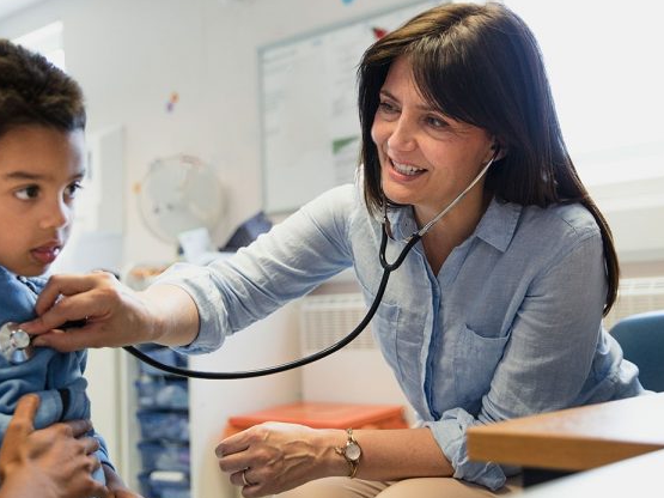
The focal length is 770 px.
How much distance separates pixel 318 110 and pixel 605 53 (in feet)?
3.77

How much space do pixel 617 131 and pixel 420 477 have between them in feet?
5.61

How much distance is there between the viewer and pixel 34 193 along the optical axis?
3.24ft

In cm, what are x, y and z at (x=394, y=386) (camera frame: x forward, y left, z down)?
(285, -23, 50)

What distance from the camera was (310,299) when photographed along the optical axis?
3.06 metres

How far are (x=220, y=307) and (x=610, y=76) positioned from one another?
5.79 feet

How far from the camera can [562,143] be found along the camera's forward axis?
4.33 ft

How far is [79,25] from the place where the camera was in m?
4.27

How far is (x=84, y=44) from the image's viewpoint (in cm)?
423

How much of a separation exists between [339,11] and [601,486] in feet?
9.46

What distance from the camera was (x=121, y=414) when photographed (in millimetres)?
2929

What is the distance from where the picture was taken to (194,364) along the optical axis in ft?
8.67

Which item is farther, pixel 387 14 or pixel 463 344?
pixel 387 14

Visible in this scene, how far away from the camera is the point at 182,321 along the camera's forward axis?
1284 mm

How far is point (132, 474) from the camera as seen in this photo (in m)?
2.89

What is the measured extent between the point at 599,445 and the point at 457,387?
656mm

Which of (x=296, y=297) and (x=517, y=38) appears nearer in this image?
(x=517, y=38)

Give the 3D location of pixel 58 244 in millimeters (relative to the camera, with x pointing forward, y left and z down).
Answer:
(1024, 370, -6)

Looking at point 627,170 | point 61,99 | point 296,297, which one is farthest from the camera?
point 627,170

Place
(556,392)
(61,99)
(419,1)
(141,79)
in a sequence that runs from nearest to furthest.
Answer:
1. (61,99)
2. (556,392)
3. (419,1)
4. (141,79)

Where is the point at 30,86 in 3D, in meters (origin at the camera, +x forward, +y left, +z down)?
(1.00, 0.40, -0.21)

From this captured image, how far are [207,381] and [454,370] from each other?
151cm

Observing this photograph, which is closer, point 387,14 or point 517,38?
point 517,38
